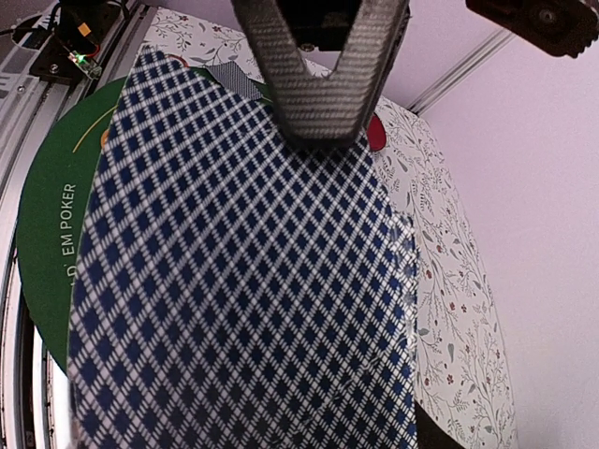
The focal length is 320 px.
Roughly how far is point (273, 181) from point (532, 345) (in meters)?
0.67

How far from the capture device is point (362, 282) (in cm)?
6.1

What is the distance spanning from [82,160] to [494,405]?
708 mm

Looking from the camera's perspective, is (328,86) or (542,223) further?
(542,223)

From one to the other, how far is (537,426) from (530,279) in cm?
30.5

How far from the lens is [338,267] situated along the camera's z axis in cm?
6.0

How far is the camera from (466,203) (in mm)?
667

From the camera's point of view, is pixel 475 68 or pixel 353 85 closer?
pixel 353 85

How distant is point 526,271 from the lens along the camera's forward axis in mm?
524

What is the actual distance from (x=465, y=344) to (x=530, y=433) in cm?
28.7

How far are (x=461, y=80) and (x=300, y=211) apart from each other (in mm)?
844

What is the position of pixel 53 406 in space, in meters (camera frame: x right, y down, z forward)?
(-0.188, 0.139, 0.162)

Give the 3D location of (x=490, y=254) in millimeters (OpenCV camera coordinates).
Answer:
(407, 69, 599)

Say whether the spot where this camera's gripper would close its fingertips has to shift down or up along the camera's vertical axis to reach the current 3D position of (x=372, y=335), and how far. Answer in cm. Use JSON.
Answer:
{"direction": "up", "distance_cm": 3.1}

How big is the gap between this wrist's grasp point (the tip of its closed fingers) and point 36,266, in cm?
24.2

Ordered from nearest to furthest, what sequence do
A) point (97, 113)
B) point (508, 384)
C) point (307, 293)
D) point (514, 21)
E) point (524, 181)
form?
point (307, 293) < point (514, 21) < point (97, 113) < point (508, 384) < point (524, 181)

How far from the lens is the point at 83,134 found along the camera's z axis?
267 millimetres

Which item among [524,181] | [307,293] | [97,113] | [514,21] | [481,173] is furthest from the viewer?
[481,173]

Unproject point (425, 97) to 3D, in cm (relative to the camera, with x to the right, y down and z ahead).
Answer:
(33.5, -33.8, 77.2)

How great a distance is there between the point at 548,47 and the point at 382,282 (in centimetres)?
12.3

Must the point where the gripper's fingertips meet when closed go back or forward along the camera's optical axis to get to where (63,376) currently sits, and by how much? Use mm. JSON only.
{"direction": "forward", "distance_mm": 84}

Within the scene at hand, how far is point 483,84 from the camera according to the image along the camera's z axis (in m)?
0.64

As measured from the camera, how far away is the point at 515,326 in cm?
52.1

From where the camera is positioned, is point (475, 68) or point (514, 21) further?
point (475, 68)

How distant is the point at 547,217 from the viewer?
498mm

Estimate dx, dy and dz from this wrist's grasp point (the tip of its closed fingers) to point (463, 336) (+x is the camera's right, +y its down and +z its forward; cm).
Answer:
(27.0, 13.7, 37.0)

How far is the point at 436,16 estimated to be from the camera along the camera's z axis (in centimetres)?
55.8
